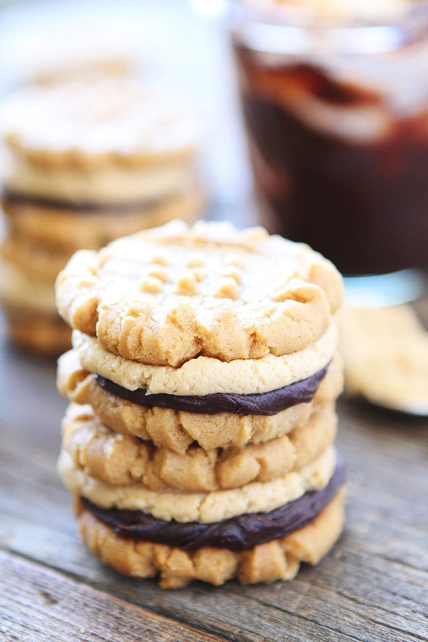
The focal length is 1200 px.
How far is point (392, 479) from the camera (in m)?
0.299
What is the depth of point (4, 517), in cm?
28.5
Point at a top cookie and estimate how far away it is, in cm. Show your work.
Position in the image: (200, 294)
Opposite edges: (58, 294), (342, 292)
Span in pixels = √((342 - 58)² + (294 - 292)²) = 284 px
Actual span ≈ 5.9 cm
Distance from the camera = focal length · actual span / span in pixels = 1200 · 5.9 / 284 = 24.9 cm
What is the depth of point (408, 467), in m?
0.304
